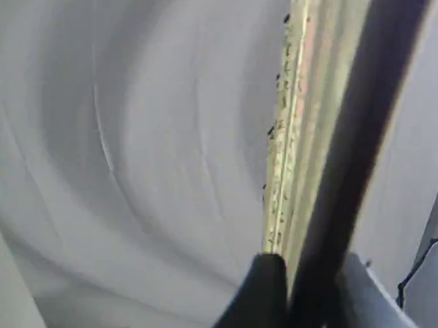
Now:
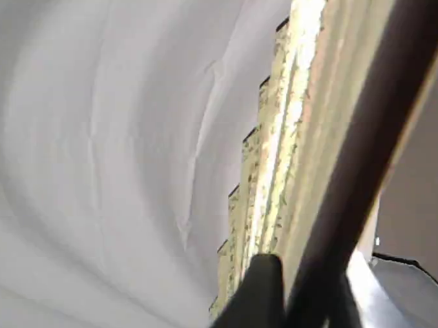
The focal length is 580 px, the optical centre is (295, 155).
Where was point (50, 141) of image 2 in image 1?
[167, 166]
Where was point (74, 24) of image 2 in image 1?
[170, 52]
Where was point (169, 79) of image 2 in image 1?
[265, 85]
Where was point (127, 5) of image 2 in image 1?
[214, 23]
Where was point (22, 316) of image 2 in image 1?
out of view
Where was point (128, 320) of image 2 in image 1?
hidden
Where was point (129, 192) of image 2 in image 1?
[247, 200]
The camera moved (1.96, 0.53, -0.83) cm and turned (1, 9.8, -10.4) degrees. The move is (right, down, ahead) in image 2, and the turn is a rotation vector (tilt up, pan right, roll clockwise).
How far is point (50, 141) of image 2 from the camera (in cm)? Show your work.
In image 1: (167, 166)
Lens distortion: small
Without the rotation = (167, 166) rotated by (-1, -9.8, 10.4) degrees = (57, 143)
Shift in x = 57 - 50 = 7 px, too small to triangulate
Depth ≈ 152.1 cm
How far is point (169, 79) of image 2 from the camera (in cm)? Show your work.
In image 1: (265, 85)
Lens distortion: small
Without the rotation = (265, 85) rotated by (-1, -9.8, 10.4) degrees = (177, 80)
Shift in x = 177 - 169 = 8 px, too small to triangulate
Depth ≈ 147.6 cm
